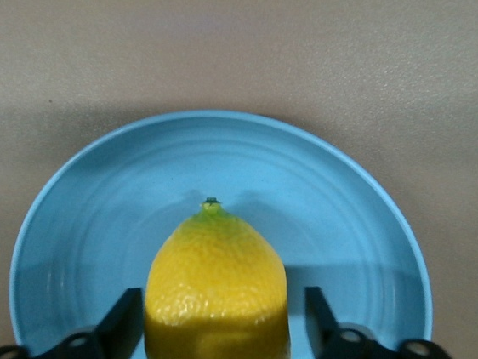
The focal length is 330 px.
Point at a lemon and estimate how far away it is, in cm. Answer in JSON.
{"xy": [217, 291], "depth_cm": 11.3}
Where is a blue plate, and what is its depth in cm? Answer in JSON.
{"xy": [83, 202], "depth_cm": 16.0}
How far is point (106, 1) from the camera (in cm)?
15.6
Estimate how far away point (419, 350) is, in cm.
9.8
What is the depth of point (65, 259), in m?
0.17
